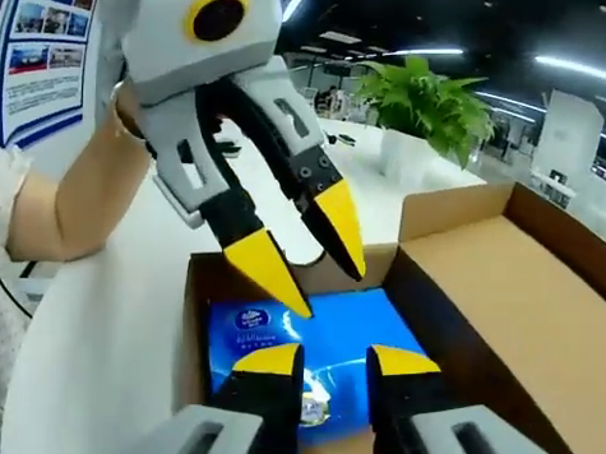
1. Looking at this photo, would you say the potted plant at (431,106) is nearer to the camera than the blue soft pack at (336,316)?
1: No
2: Yes
1
2. Compute the depth of the cardboard shoe box at (533,310) in camera coordinates.
1: 20.5 centimeters
2: 12.5 centimeters
2
3. Tell me which of point (171,218) and point (151,135) is more distant from the lens.
1: point (171,218)
2: point (151,135)
1
4. Pick the nearer of point (245,286) and point (354,371).
1: point (245,286)
2: point (354,371)
2
